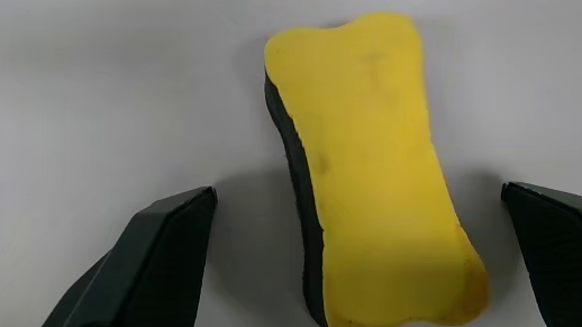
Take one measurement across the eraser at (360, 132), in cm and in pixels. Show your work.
Actual size ~ 6.6 cm
Opposite edges: (336, 27), (405, 324)
Size in the image = sqrt((405 - 336)**2 + (324 - 27)**2) = 305 px
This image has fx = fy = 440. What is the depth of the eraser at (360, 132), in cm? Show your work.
Depth = focal length * actual size / size in the image = 440 * 6.6 / 305 = 9.5 cm
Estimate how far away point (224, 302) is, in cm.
10.3
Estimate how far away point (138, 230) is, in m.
0.073
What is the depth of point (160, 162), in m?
0.110
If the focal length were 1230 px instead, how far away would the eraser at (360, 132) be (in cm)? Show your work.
Depth = focal length * actual size / size in the image = 1230 * 6.6 / 305 = 26.6 cm
